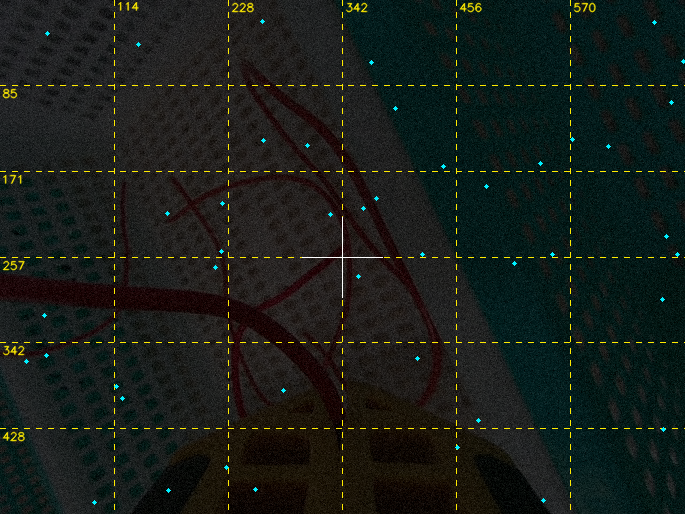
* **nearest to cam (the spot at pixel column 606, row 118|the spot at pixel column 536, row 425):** spot at pixel column 536, row 425
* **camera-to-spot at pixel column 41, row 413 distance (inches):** 9.5
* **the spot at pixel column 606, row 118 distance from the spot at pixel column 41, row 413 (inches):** 12.8
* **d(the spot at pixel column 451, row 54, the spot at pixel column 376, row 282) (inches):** 5.2
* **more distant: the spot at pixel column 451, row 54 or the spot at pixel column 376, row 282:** spot at pixel column 376, row 282
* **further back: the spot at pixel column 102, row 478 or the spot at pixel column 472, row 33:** spot at pixel column 102, row 478
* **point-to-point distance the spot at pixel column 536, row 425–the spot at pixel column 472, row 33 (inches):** 4.8
